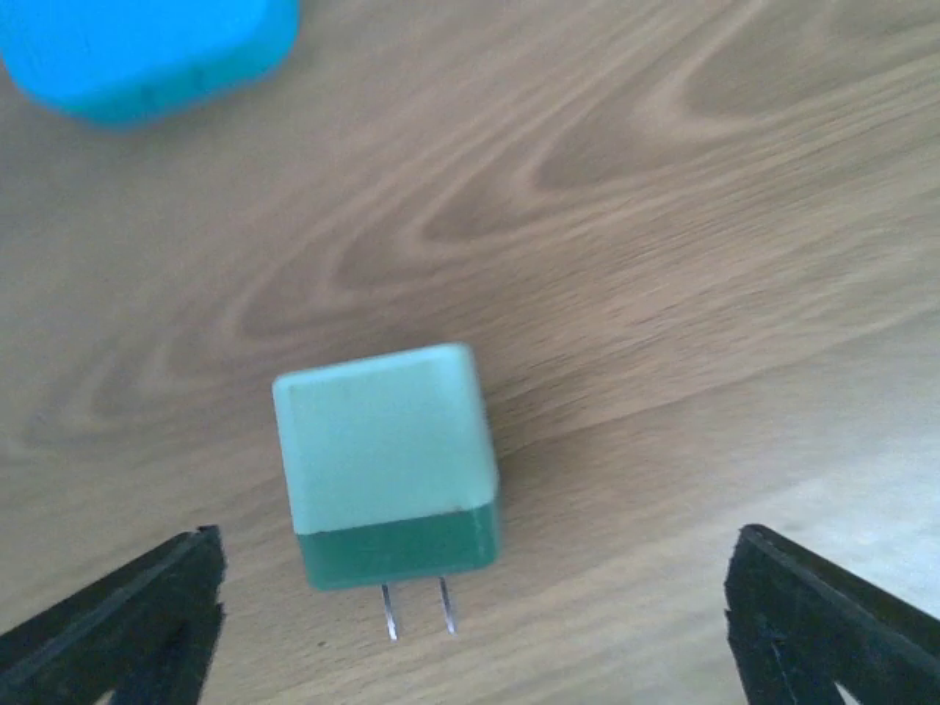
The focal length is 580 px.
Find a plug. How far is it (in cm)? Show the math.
Pixel: (387, 447)
Opposite edges: (291, 516), (498, 479)
Size in the image = sqrt((498 - 291)^2 + (516 - 479)^2) = 210 px
True size: about 4.2 cm
Distance = focal length * true size / size in the image = 580 * 4.2 / 210 = 11.6 cm
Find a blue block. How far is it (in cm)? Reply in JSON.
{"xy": [106, 62], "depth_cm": 12.3}
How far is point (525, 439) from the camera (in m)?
0.13
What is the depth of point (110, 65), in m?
0.12
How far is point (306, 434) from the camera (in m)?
0.11
